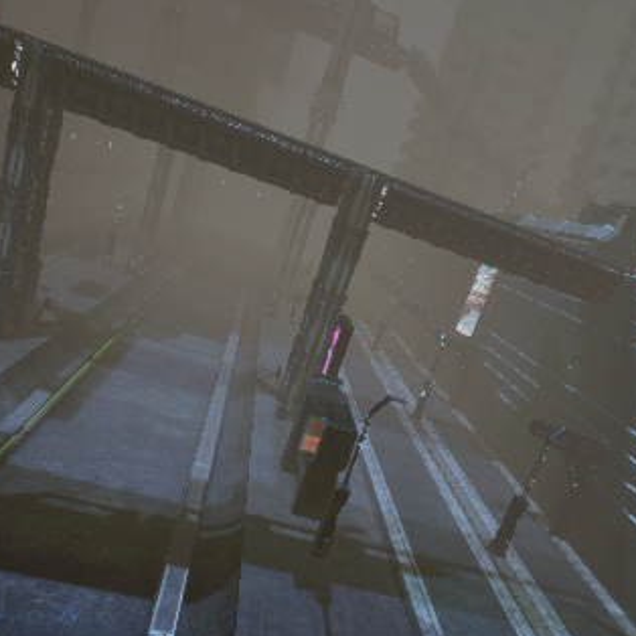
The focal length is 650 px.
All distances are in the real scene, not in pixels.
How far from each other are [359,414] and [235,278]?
140ft

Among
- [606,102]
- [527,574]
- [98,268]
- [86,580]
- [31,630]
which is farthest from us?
[606,102]

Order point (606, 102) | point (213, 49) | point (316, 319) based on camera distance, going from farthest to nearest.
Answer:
point (213, 49), point (606, 102), point (316, 319)

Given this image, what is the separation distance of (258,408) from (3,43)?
1753 cm

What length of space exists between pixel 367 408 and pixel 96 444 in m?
17.3

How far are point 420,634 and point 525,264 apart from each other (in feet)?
60.4

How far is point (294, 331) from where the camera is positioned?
5298 cm

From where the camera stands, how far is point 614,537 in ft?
80.2

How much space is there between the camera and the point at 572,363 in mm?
32326

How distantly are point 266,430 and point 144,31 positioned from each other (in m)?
71.3

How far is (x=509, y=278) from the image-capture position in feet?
144

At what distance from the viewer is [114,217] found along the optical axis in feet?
272

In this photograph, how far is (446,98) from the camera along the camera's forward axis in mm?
75004

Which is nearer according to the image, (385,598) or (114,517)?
(385,598)

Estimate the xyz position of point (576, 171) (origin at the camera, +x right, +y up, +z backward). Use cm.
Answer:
(2916, 1596, -7389)

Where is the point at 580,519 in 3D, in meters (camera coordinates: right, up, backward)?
(11.74, -9.03, -27.08)

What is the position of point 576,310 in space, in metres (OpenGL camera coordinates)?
(13.65, 0.23, -33.56)

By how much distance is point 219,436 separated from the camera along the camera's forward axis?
97.1ft

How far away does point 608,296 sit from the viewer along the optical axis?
30837mm

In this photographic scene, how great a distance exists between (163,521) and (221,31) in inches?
2920

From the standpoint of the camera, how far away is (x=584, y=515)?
26.9 meters

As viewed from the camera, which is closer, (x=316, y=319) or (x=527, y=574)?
(x=527, y=574)

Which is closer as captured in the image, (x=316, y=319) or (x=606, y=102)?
(x=316, y=319)
